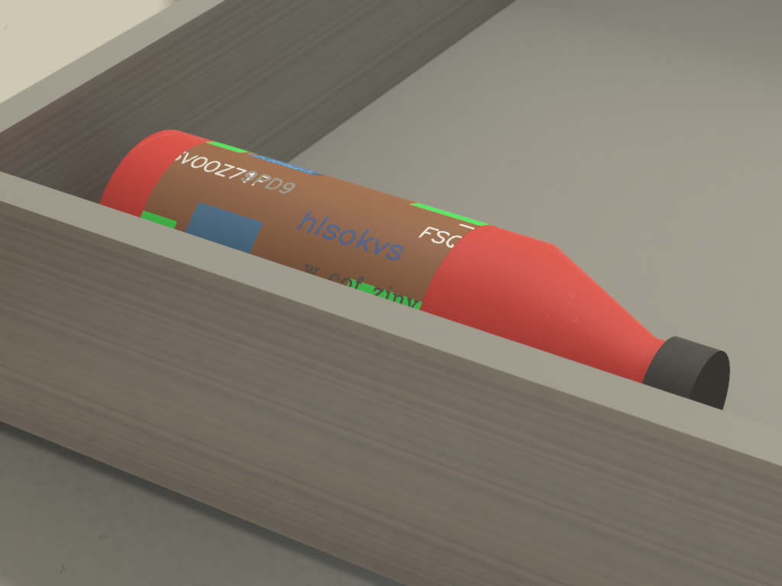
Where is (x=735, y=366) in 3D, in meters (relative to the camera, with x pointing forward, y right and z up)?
(0.594, 0.100, -0.021)

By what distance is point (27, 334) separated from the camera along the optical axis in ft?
1.82

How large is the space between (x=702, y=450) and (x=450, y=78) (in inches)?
13.19

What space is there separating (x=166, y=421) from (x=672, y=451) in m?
0.15

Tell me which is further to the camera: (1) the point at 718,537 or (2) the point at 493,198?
(2) the point at 493,198

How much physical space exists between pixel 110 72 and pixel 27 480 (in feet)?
0.41

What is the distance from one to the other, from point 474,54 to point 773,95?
11.3 centimetres

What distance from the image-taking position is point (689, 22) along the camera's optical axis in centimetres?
79.6

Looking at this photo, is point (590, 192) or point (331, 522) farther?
point (590, 192)

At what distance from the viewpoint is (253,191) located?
570mm

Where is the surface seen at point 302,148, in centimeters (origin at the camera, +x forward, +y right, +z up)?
(70.7, -3.1, 5.0)

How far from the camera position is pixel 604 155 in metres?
0.70

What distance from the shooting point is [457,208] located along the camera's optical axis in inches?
26.54

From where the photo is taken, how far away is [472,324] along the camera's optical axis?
1.733 feet

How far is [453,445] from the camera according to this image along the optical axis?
1.592 ft

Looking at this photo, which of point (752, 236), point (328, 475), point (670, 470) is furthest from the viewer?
point (752, 236)

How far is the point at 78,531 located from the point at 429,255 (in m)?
0.12

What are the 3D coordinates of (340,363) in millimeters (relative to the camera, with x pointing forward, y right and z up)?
(493, -12, -17)

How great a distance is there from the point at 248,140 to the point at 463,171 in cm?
7.5

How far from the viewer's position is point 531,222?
2.185ft

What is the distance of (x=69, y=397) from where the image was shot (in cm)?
55.7

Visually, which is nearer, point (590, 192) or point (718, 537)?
point (718, 537)

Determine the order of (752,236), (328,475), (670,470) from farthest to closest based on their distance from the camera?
(752,236) → (328,475) → (670,470)
